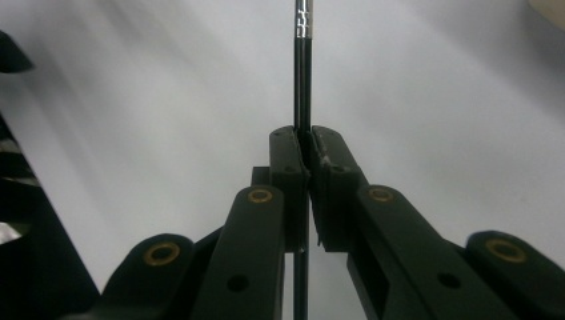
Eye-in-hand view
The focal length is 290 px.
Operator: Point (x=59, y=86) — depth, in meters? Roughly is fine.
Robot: 0.24
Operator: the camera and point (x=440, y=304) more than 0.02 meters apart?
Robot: Yes.
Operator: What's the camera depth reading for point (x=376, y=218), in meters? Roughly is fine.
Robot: 0.06
